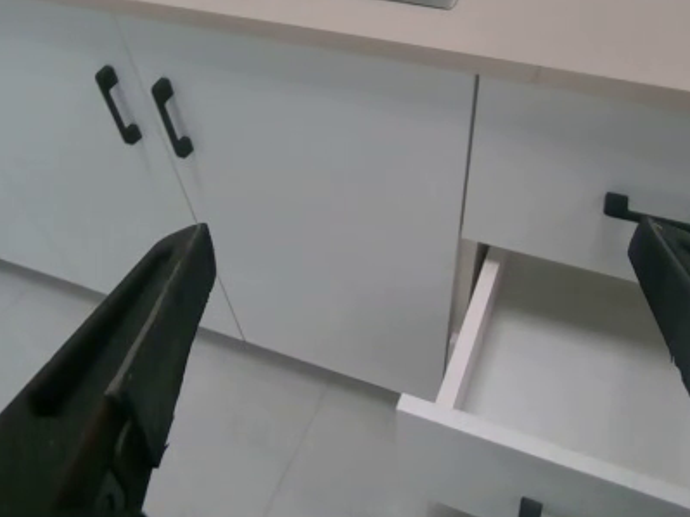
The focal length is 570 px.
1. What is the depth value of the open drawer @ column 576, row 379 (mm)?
702 mm, roughly.
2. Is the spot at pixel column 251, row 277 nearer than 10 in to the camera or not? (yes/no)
no
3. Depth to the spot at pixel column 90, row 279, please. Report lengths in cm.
110.7 cm or so.
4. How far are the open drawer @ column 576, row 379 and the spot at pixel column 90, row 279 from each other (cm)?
I get 87.2 cm.
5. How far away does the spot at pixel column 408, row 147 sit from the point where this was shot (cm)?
Approximately 57.2 cm.
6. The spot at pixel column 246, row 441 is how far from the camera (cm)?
The spot at pixel column 246, row 441 sits about 104.9 cm away.
